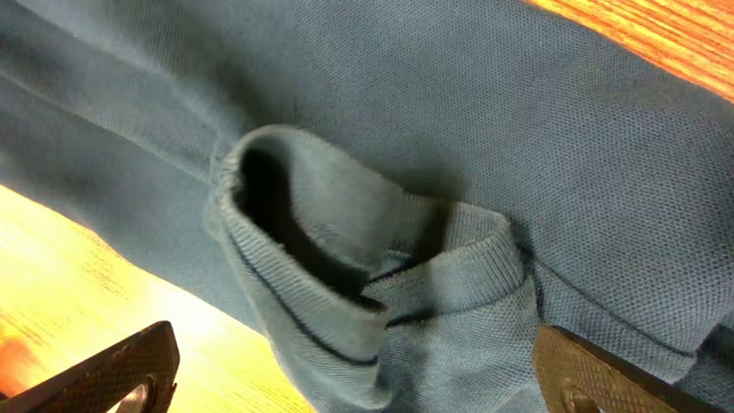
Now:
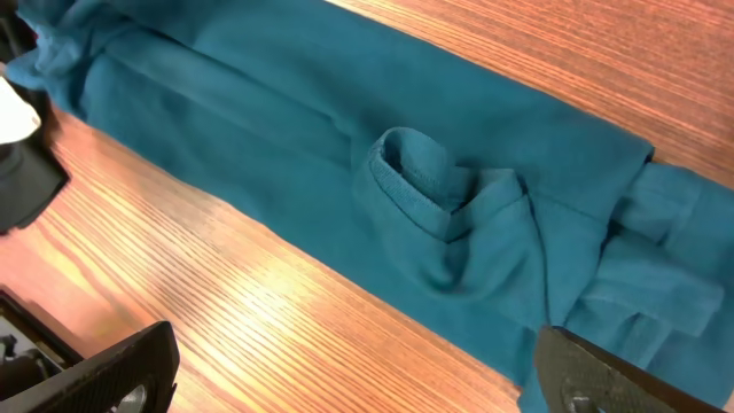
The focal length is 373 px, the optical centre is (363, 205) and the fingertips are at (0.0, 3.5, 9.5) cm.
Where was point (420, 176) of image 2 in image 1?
[326, 234]
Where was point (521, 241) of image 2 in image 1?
[512, 374]
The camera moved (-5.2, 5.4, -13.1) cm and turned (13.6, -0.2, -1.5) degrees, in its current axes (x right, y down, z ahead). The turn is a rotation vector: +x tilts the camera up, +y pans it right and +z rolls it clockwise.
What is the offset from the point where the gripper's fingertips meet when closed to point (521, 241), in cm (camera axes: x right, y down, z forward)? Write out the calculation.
Match in image 1: (512, 374)
Lens distortion: small
Without the rotation = (512, 374) rotated by (-13.6, 0.2, 1.5) degrees = (531, 501)
Shift in y = 501 - 241 = 260 px
Pixels from centre = 501 - 205 = 296 px
Depth = (focal length * move down - pixels from centre * move ahead) / shift = (373 * 5.4 - 296 * (-13.1)) / 260 = (2014.2 - (-3877.6)) / 260 = 5891.8 / 260 = 22.7 cm
Right of the camera = (x - centre x) * depth / focal length = (521 - 363) * 22.7 / 373 = 9.6 cm
Down from the camera = (y - centre y) * depth / focal length = (241 - 205) * 22.7 / 373 = 2.2 cm
Offset = (right, down, depth) - fingertips = (9.6, 2.2, 22.7) - (0.0, 3.5, 9.5) = (9.6, -1.3, 13.2) cm
Would the fingertips close on that exact spot? no
